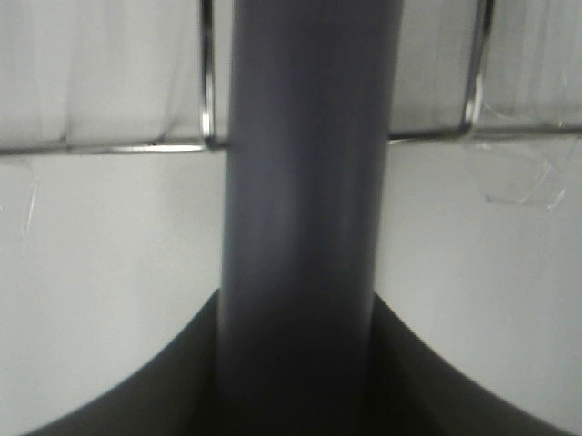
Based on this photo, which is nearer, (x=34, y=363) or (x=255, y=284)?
(x=255, y=284)

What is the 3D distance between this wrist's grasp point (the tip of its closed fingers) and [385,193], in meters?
0.074

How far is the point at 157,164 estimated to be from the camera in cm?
17.1

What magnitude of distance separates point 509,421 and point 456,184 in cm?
12.1

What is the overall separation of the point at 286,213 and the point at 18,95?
0.128 metres

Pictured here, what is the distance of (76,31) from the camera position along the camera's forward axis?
0.160 metres

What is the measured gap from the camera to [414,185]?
0.174 m

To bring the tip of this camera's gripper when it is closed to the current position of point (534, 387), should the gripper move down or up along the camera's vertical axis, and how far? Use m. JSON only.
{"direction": "down", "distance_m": 0.047}

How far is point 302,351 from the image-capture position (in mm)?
94

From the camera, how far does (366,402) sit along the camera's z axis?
0.094m

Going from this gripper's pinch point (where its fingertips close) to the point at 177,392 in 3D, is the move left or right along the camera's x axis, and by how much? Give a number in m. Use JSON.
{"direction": "left", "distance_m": 0.018}

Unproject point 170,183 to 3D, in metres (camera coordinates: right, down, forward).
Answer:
(-0.046, -0.007, 0.173)

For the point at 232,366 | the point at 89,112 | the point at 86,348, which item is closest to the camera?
the point at 232,366

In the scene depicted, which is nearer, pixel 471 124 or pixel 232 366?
pixel 232 366

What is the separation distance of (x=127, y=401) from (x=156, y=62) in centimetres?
12.5

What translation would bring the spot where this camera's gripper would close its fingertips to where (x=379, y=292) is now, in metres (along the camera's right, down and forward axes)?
(0.036, 0.005, 0.064)

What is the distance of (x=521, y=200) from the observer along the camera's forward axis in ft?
0.578

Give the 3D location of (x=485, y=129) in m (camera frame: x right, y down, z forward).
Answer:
(0.072, -0.027, 0.169)

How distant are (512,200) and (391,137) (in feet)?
0.175

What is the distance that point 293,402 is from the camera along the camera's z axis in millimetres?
95

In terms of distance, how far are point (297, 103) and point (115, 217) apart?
0.371 feet

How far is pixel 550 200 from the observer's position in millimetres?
176

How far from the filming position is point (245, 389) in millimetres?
93

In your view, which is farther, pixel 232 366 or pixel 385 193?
pixel 385 193

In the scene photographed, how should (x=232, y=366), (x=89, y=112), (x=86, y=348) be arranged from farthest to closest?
(x=86, y=348) → (x=89, y=112) → (x=232, y=366)

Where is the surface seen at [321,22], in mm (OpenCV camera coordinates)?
(6, -35, 88)

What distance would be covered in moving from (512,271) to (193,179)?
131 millimetres
